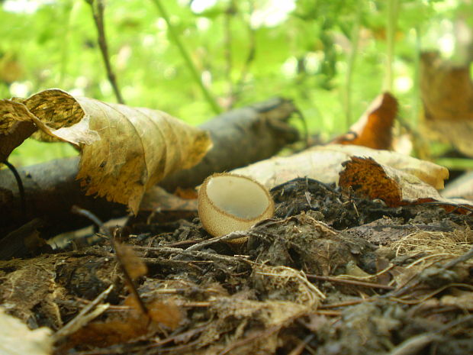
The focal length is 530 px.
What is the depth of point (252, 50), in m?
0.302
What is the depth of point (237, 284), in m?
0.113
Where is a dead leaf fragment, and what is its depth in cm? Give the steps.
Position in the image: (333, 166)
Endpoints: (232, 172), (444, 167)
Apparent size = sqrt((444 - 232)^2 + (172 - 167)^2) = 212 px
True size ≈ 6.6 cm
Depth = focal length * true size / apparent size = 530 * 6.6 / 212 = 16.5 cm
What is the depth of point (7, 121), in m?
0.132
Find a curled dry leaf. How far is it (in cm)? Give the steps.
Position in the image: (374, 124)
Endpoints: (355, 144), (397, 101)
Apparent size = sqrt((397 - 355)^2 + (144 - 101)^2) = 60 px
True size ≈ 2.4 cm
Depth = focal length * true size / apparent size = 530 * 2.4 / 60 = 21.2 cm
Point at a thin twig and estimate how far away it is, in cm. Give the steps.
Position in the image: (117, 254)
Endpoints: (75, 205), (149, 313)
Apparent size = sqrt((149 - 75)^2 + (313 - 205)^2) = 131 px
True size ≈ 2.6 cm
Depth = focal length * true size / apparent size = 530 * 2.6 / 131 = 10.5 cm
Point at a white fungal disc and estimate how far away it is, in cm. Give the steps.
Position in the image: (233, 203)
Endpoints: (198, 206), (272, 201)
Apparent size = sqrt((272 - 198)^2 + (206 - 201)^2) = 74 px
True size ≈ 2.0 cm
Depth = focal length * true size / apparent size = 530 * 2.0 / 74 = 14.3 cm
